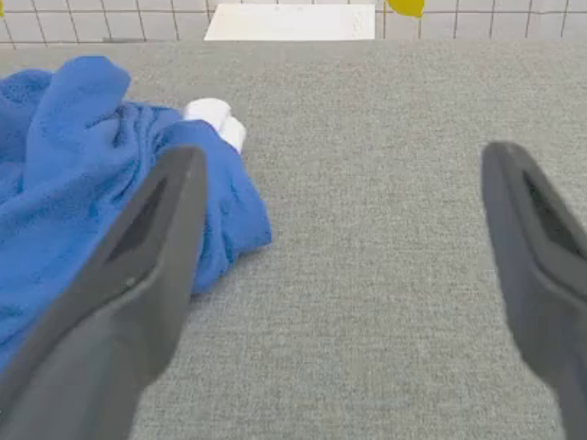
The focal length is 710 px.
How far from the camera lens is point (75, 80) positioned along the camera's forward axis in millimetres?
283

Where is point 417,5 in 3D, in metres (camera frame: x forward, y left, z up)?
(0.886, -0.158, 0.275)

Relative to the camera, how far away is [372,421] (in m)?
0.24

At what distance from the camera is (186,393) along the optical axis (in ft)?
0.84

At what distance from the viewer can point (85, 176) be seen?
24.5 centimetres

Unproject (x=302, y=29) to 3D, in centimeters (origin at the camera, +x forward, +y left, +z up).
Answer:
(86.9, -1.0, 23.7)

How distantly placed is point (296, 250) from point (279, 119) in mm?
95

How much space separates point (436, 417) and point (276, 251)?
9.3cm

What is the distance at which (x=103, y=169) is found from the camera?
251mm

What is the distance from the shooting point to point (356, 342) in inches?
10.30

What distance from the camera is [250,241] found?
28.5cm

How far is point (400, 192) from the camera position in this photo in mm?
317

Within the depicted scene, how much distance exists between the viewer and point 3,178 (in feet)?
0.84

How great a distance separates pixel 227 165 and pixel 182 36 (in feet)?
2.29

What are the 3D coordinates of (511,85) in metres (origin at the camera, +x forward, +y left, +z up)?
(0.374, -0.116, 0.072)

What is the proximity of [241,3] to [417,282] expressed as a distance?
2.323 ft
